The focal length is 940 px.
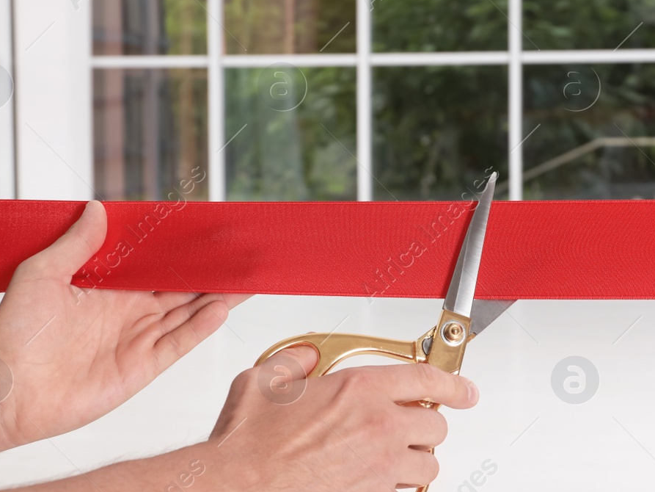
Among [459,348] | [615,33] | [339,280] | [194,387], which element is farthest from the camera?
[615,33]

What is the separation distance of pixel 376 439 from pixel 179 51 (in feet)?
19.9

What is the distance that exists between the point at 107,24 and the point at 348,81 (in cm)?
166

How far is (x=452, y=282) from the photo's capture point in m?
0.76

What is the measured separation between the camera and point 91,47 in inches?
254

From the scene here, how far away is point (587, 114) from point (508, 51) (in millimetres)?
690

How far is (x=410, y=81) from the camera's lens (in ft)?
20.8

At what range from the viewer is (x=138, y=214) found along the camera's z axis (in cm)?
92

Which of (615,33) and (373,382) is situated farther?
(615,33)

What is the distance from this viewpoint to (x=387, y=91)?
20.8ft

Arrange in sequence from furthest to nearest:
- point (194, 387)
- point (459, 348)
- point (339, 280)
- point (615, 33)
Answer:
point (615, 33) → point (194, 387) → point (339, 280) → point (459, 348)

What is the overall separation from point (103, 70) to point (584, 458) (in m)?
5.36

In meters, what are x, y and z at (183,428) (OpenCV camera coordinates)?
(-0.33, 0.42, 2.19)

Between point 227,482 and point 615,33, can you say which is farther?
point 615,33

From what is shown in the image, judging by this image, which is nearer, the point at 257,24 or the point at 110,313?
the point at 110,313

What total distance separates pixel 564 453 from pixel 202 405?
0.96 m

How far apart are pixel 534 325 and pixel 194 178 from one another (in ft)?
11.5

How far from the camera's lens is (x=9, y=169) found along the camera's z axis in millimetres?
5778

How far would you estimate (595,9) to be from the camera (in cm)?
612

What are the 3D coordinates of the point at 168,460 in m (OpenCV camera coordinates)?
(-0.12, 0.17, 0.75)

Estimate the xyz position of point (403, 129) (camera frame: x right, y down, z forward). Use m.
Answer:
(0.52, -0.80, 6.38)

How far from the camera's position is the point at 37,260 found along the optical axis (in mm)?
935

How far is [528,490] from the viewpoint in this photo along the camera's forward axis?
165 centimetres
